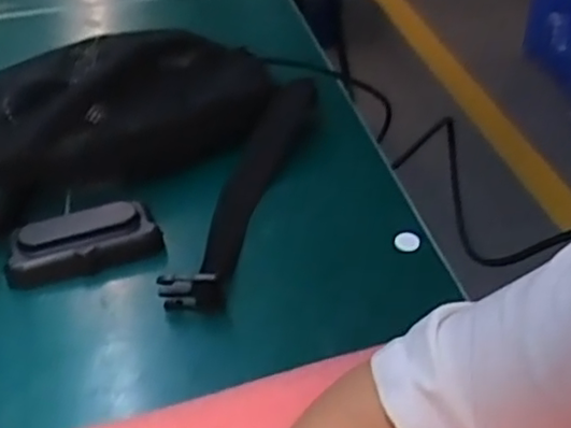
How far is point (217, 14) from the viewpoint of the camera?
32.78 inches

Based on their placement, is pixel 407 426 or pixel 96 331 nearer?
pixel 407 426

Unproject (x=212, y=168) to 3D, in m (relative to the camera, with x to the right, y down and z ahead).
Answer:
(-0.060, -0.037, 0.575)

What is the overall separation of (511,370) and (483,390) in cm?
1.6

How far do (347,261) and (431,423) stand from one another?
216 millimetres

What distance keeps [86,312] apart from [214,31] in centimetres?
47.6

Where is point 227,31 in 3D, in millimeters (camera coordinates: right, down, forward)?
(-71, -222, 859)

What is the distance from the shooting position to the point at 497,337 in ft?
0.974

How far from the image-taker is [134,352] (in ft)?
1.487

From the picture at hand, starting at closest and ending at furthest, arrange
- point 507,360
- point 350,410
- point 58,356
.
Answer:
point 507,360
point 350,410
point 58,356

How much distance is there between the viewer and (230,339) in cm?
46.9

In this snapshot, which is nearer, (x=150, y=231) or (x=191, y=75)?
(x=150, y=231)

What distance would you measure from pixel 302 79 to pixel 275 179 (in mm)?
101

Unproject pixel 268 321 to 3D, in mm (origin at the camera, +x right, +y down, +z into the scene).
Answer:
(-12, 73, 481)

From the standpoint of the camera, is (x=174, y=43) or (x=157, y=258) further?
(x=174, y=43)

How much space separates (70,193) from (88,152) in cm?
3.5

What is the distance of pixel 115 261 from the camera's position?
0.502m

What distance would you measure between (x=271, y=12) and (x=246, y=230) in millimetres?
410

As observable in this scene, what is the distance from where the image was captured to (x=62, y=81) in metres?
0.587

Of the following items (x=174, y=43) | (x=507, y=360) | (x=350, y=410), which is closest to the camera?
(x=507, y=360)

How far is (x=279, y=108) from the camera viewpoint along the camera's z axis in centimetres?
59.1

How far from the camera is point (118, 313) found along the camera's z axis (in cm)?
47.6

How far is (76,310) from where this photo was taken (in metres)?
0.483
